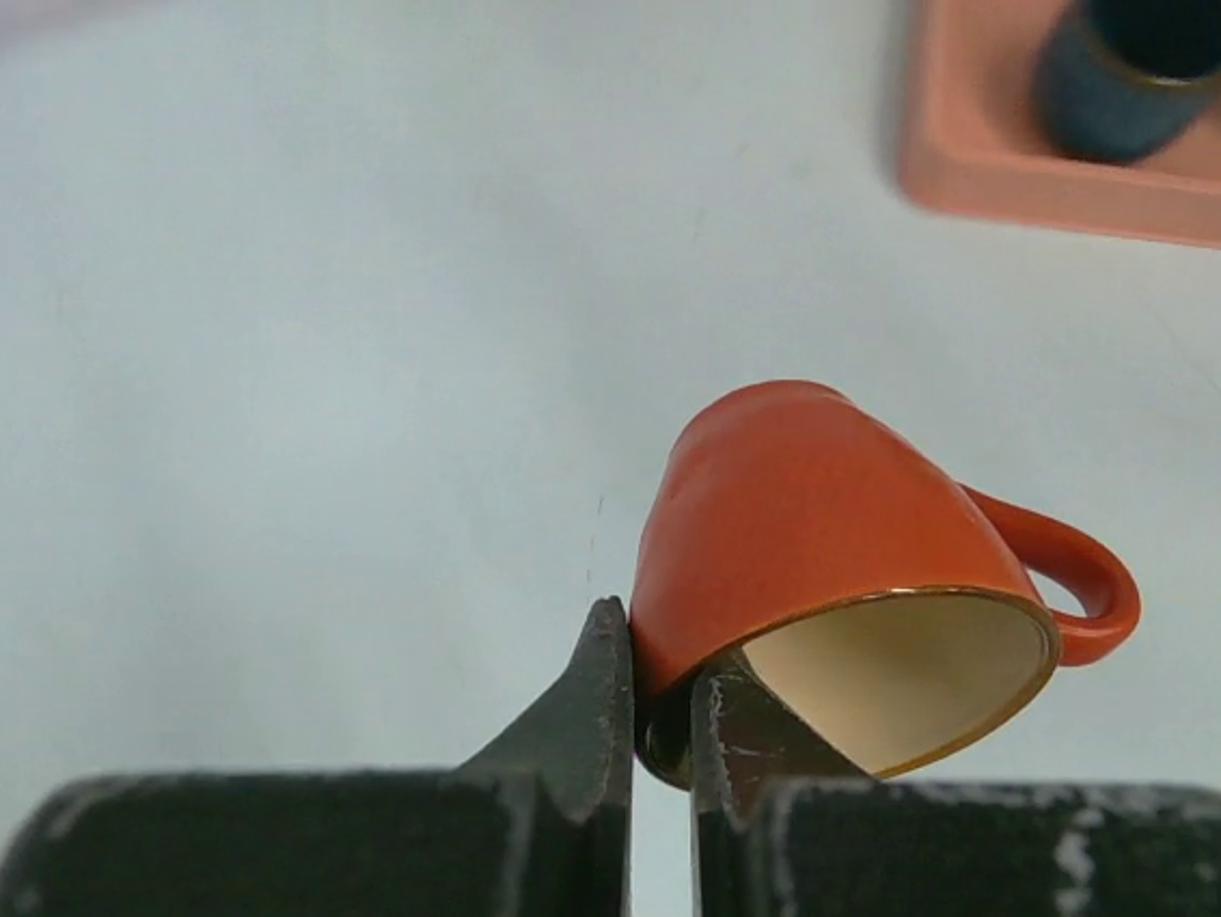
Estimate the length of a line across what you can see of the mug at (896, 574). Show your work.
Real size ≈ 8.6 cm
Endpoints: (633, 589), (1120, 563)
Apparent size = √((1120 - 633)² + (589 - 563)²) = 488 px
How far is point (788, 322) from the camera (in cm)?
42.8
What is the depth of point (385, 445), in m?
0.403
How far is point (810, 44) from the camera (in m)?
0.477
